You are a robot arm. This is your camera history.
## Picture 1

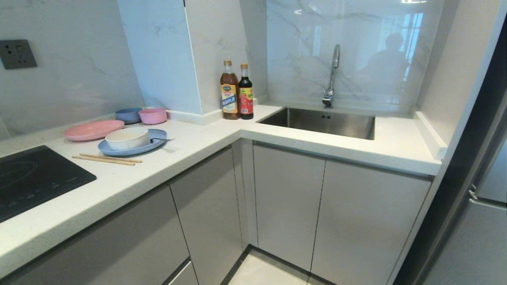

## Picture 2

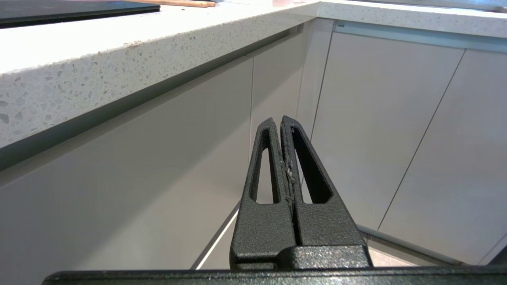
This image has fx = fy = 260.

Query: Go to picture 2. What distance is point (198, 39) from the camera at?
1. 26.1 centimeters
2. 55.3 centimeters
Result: 1
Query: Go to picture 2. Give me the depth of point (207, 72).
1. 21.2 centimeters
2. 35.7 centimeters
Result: 2
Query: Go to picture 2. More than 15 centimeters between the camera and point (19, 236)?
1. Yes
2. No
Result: 1
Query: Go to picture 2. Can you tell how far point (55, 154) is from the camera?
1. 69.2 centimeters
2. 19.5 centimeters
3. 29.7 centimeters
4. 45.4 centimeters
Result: 2
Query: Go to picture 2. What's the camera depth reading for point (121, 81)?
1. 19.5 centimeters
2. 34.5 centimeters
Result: 1
